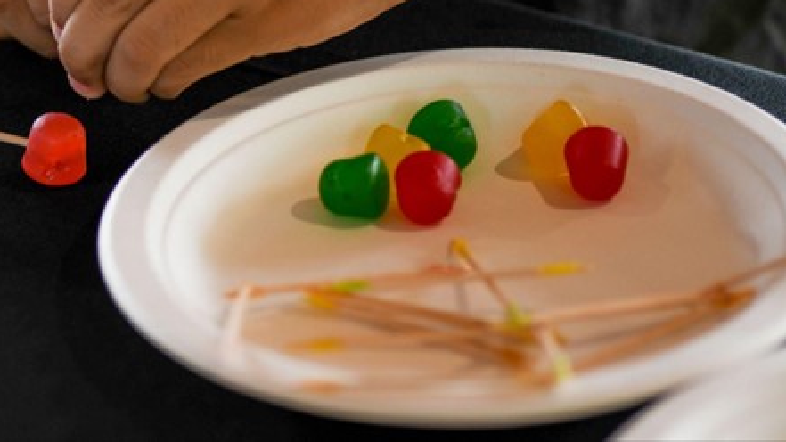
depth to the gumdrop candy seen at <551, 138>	25.9 in
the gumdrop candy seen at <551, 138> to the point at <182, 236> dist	4.3 in
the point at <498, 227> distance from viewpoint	25.4 in
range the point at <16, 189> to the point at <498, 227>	5.4 in
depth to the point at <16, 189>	26.7 in
